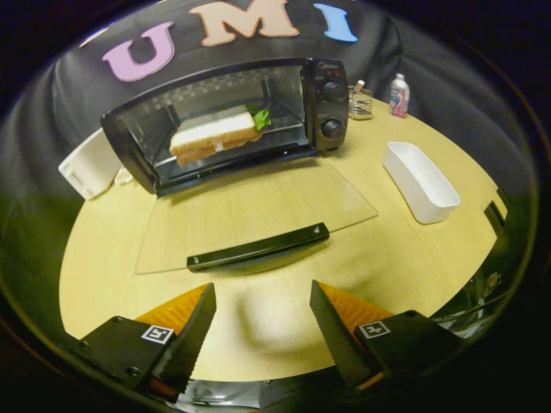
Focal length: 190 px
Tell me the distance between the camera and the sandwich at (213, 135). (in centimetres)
20.3 cm
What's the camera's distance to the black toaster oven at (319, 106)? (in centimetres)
21.9 cm
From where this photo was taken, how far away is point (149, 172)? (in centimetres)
23.6 cm
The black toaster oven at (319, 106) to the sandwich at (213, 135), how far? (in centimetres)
14.8 cm
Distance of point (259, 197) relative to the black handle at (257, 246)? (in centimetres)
10.5 cm
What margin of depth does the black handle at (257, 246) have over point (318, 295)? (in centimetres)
4.9 cm
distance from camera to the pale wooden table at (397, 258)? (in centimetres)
17.5 cm
